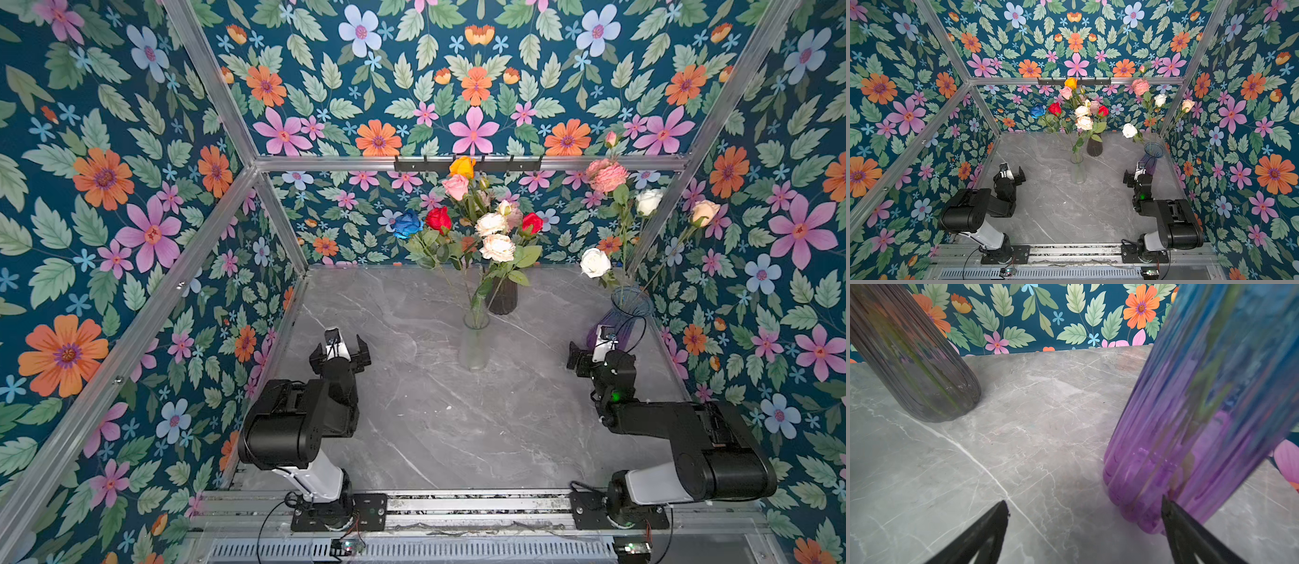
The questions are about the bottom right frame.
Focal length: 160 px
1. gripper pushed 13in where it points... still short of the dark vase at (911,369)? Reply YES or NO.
NO
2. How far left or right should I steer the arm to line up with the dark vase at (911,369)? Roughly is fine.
The side-to-side move that centers the gripper on the dark vase at (911,369) is 0.21m left.
